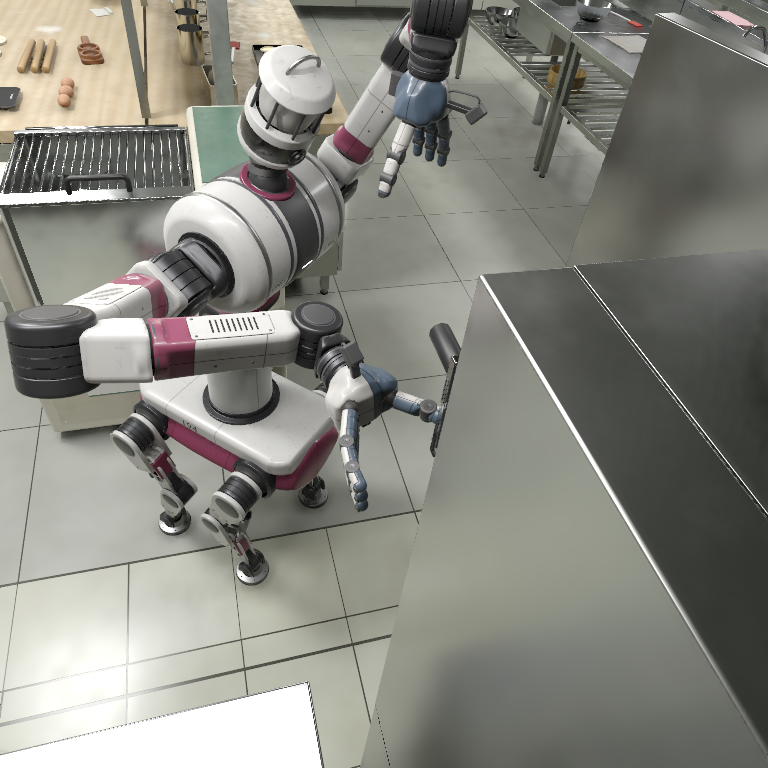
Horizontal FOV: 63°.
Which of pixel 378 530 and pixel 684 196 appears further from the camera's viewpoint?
pixel 378 530

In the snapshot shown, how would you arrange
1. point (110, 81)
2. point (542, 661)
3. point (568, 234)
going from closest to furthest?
point (542, 661) < point (110, 81) < point (568, 234)

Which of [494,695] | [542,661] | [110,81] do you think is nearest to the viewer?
[542,661]

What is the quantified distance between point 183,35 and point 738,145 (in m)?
2.26

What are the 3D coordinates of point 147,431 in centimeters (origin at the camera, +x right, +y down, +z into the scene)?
(-61.0, 12.2, 162.3)

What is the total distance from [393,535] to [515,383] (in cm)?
172.8

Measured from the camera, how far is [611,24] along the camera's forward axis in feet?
11.49

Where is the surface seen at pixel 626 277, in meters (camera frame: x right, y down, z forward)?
(0.162, -0.071, 0.422)

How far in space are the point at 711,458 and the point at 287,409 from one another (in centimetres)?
137.6

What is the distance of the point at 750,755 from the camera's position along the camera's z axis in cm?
22.9

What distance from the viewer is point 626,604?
0.29 metres

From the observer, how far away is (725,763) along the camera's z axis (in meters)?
0.24

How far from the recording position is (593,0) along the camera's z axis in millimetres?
3542

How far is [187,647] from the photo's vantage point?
173.0cm

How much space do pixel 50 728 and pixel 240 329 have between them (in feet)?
4.49

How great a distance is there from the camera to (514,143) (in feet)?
13.71

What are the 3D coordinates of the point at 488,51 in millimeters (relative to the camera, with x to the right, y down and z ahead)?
(900, -2864, 5423)

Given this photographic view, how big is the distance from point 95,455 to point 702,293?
2.12 m

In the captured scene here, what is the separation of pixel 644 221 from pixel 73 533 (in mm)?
1799

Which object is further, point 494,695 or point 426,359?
point 426,359

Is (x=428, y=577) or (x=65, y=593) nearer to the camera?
(x=428, y=577)

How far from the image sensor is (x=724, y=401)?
34.6 cm

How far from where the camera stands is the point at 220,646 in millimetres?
1740
